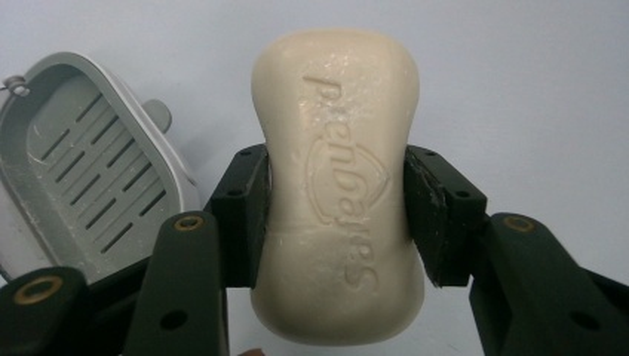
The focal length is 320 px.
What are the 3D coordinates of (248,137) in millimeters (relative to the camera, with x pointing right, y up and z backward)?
(-42, 26, -206)

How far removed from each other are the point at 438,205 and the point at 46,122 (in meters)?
0.206

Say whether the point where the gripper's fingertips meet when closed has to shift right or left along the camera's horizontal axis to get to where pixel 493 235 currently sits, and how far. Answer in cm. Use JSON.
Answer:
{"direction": "right", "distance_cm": 3.5}

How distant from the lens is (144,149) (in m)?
0.157

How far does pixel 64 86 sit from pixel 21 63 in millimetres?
80

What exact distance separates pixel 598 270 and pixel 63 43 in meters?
0.372

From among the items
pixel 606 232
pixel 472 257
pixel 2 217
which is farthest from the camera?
pixel 606 232

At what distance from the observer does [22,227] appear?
16.2 centimetres

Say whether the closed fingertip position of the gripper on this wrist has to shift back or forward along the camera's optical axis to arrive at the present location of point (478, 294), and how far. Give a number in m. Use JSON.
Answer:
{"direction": "back", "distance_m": 0.032}

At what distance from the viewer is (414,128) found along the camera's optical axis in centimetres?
20.6

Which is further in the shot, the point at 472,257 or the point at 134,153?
the point at 134,153

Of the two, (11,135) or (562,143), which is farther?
(562,143)

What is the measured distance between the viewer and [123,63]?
21.5cm

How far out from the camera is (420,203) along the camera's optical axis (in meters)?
0.091

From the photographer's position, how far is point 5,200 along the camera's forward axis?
162mm

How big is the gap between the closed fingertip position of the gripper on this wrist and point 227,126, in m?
0.120

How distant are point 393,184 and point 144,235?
13.2 cm

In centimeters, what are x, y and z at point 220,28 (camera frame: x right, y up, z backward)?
(-6.5, 10.2, -22.0)

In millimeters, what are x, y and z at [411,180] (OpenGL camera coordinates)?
(29, -1, -97)

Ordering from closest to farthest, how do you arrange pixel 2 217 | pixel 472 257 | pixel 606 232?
pixel 472 257
pixel 2 217
pixel 606 232

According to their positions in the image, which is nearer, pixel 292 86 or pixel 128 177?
pixel 292 86

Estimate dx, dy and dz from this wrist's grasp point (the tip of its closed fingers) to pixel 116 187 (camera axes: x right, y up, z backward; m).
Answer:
(-0.109, -0.010, -0.060)

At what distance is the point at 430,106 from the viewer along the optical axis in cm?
20.9

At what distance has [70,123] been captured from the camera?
17.3 cm

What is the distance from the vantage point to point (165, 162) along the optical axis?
0.154m

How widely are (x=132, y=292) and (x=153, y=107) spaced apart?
0.399 ft
